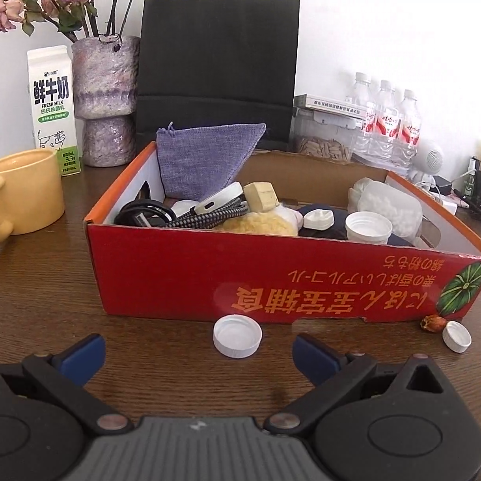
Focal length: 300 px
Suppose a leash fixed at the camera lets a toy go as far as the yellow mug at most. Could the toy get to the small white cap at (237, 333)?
yes

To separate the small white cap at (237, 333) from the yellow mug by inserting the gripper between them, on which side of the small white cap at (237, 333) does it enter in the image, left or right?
left

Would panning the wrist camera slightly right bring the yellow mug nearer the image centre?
no

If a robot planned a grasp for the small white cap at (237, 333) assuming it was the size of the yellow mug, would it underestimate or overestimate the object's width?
overestimate

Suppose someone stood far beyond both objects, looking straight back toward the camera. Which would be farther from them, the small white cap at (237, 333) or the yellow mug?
the small white cap

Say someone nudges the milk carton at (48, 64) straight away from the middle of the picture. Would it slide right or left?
left

